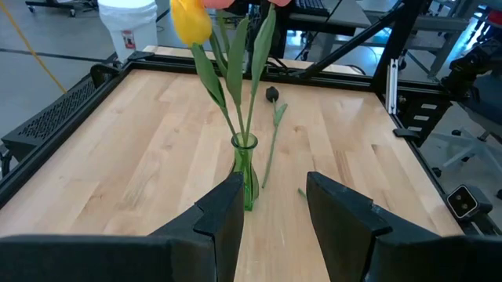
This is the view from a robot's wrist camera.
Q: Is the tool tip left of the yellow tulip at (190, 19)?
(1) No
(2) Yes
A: 1
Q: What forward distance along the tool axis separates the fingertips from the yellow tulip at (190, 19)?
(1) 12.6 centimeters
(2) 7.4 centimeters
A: 1
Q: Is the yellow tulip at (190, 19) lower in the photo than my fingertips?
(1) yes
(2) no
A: 2
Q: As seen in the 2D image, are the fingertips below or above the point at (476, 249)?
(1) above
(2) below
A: 1
